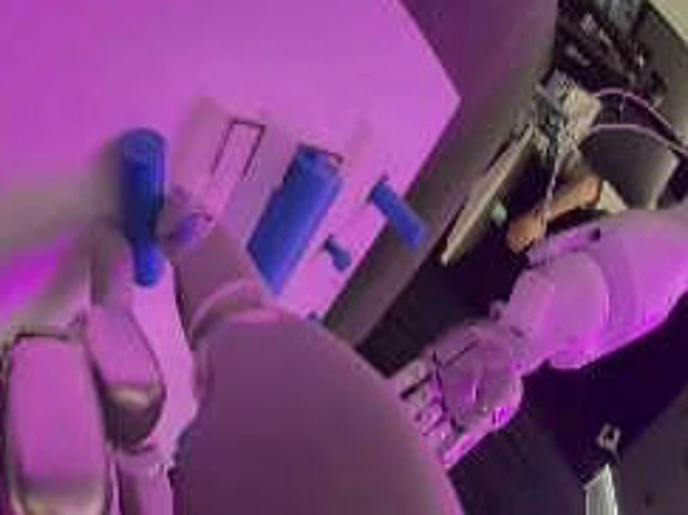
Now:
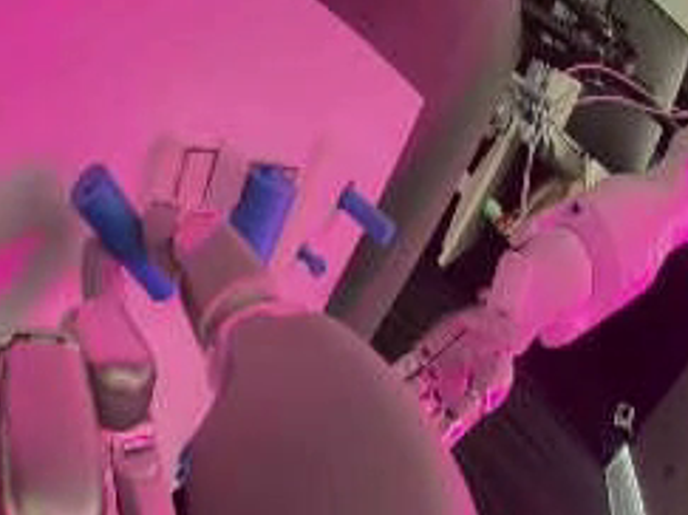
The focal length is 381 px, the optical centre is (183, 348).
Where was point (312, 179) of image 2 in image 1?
[352, 169]
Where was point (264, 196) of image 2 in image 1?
[308, 182]
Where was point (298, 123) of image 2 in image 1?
[342, 106]
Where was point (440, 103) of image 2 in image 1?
[475, 103]
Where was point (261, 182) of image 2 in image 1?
[305, 167]
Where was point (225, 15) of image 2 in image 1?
out of view
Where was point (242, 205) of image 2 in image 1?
[284, 189]
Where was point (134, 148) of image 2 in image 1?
[172, 114]
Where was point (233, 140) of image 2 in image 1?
[278, 116]
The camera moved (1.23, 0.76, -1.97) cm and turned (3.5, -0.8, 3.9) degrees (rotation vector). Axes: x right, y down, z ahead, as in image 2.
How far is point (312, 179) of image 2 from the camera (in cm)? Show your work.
In image 1: (352, 169)
Lens distortion: too large to triangulate
Estimated depth ≈ 23.0 cm
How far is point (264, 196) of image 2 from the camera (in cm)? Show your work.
In image 1: (308, 182)
Lens distortion: too large to triangulate
Estimated depth ≈ 16.4 cm
